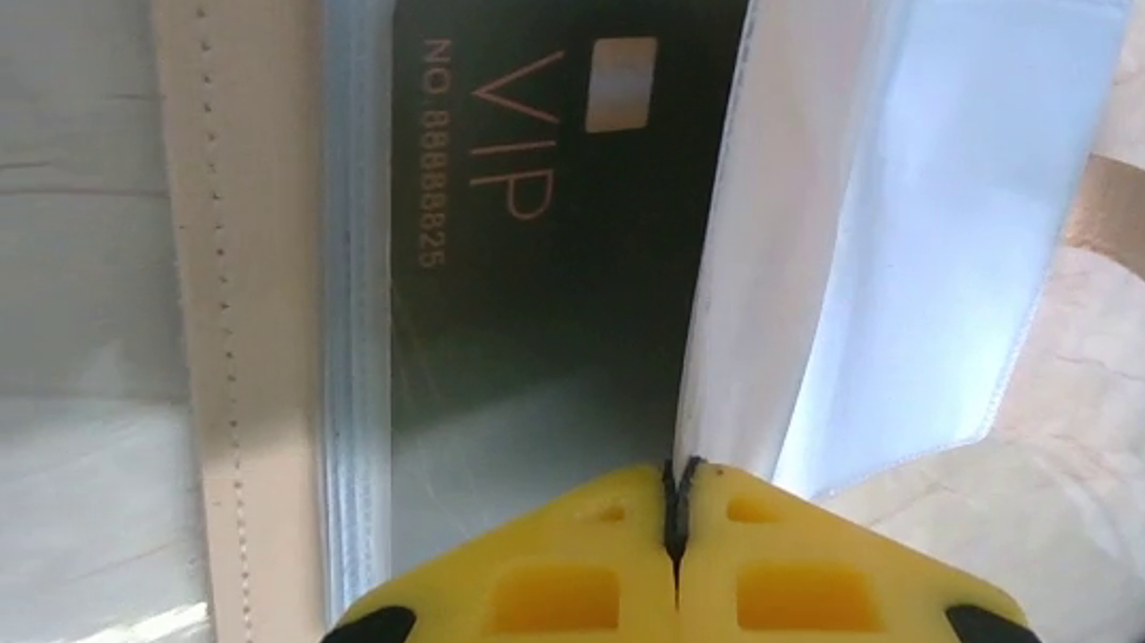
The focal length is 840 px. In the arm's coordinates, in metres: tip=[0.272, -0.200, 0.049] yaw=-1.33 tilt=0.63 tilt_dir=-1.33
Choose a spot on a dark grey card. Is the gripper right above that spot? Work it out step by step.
Dark grey card: at (535, 261)
Where the gripper would land: (548, 380)
Offset right in the picture ≈ -0.001 m
Offset up in the picture ≈ 0.019 m
Picture right, in the arm's axes = (cos(yaw), sin(yaw)) = (cos(-1.33), sin(-1.33)) = (0.238, -0.971)
Picture up, in the arm's axes = (-sin(yaw), cos(yaw)) = (0.971, 0.238)
Move = offset right × picture right + offset up × picture up = -0.001 × (0.238, -0.971) + 0.019 × (0.971, 0.238) = (0.018, 0.005) m
Target = tip + move = (0.272, -0.200) + (0.018, 0.005) = (0.290, -0.195) m
Length of the move = √(0.018² + 0.005²) = 0.019 m
Lined up (within 0.02 m)? 0.019 < 0.02, so yes
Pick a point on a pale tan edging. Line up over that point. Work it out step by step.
Pale tan edging: at (182, 218)
Where the gripper would land: (548, 380)
Offset right in the picture ≈ -0.036 m
Offset up in the picture ≈ 0.034 m
Picture right, in the arm's axes = (cos(yaw), sin(yaw)) = (cos(-1.33), sin(-1.33)) = (0.238, -0.971)
Picture up, in the arm's axes = (-sin(yaw), cos(yaw)) = (0.971, 0.238)
Move = offset right × picture right + offset up × picture up = -0.036 × (0.238, -0.971) + 0.034 × (0.971, 0.238) = (0.024, 0.043) m
Target = tip + move = (0.272, -0.200) + (0.024, 0.043) = (0.296, -0.157) m
Length of the move = √(0.024² + 0.043²) = 0.049 m
Lined up already (within 0.02 m)? 0.049 ≥ 0.02, so no
